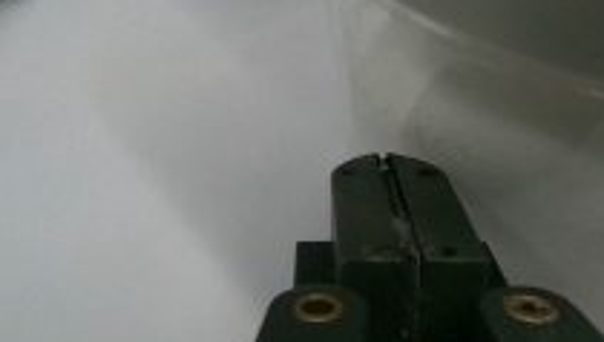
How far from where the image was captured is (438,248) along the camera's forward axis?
0.079 m

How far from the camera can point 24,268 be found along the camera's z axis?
0.491 ft

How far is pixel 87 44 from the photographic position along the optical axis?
19.6 cm

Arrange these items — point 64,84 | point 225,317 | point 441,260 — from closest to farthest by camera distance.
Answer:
point 441,260 → point 225,317 → point 64,84

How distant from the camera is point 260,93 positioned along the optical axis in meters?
0.172

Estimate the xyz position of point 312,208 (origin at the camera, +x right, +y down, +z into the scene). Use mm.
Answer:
(3, 9, 147)

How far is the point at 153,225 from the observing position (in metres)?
0.151

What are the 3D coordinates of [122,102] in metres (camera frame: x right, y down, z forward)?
(-0.050, -0.019, 0.178)

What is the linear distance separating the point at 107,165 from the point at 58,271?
0.031 metres

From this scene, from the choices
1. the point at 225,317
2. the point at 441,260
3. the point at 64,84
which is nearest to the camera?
the point at 441,260

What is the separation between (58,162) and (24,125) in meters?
0.020

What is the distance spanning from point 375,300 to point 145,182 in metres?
0.096

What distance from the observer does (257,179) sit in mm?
155

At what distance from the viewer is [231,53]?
18.4 cm

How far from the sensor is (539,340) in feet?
0.211

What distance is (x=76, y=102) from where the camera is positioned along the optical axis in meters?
0.181

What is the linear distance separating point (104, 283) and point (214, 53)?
0.075m

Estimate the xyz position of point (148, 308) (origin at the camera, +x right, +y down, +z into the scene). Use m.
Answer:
(-0.033, 0.030, 0.138)

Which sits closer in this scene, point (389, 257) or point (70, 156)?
point (389, 257)

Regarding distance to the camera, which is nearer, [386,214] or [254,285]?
[386,214]

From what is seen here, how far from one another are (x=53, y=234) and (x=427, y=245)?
0.107m

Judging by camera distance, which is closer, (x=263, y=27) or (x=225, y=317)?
(x=225, y=317)

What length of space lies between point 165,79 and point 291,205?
0.198 feet
